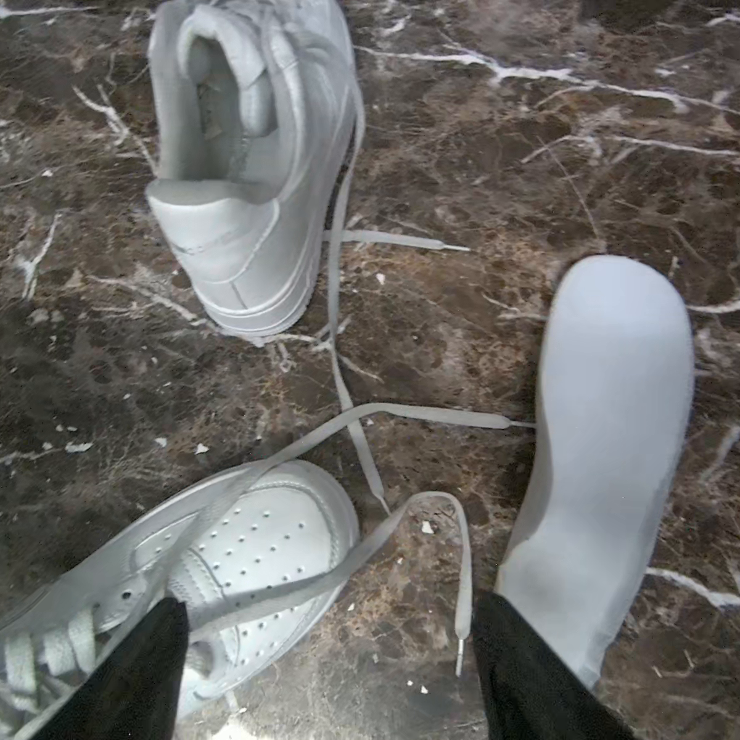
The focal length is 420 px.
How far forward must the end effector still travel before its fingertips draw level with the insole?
~12.4 cm.
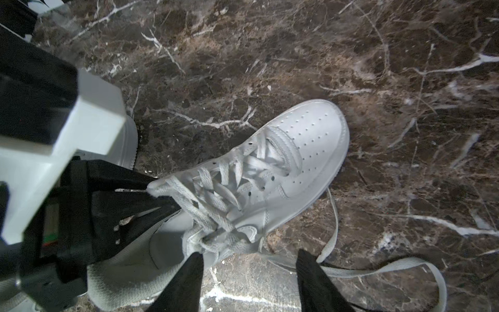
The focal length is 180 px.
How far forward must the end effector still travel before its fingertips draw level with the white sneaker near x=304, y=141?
~9.9 cm.
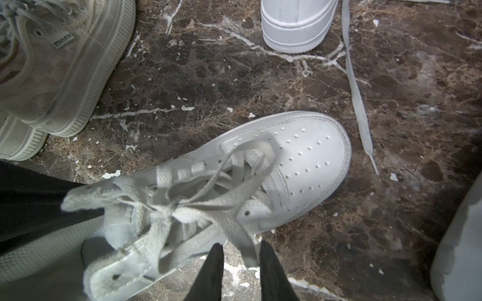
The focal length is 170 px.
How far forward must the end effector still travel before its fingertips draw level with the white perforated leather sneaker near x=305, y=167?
~6.4 cm.
